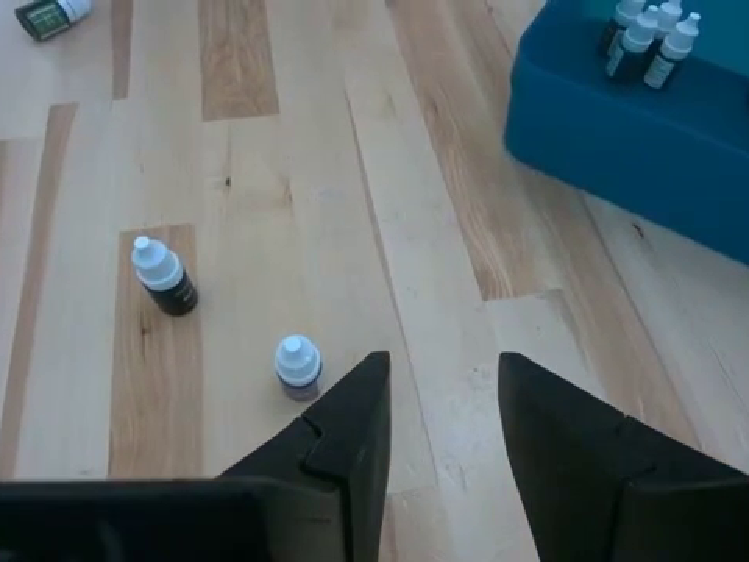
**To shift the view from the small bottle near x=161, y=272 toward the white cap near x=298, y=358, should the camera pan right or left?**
right

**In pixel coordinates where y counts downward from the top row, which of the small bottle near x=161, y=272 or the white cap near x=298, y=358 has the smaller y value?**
the small bottle

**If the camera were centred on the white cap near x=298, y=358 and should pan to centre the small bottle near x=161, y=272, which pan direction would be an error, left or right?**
right

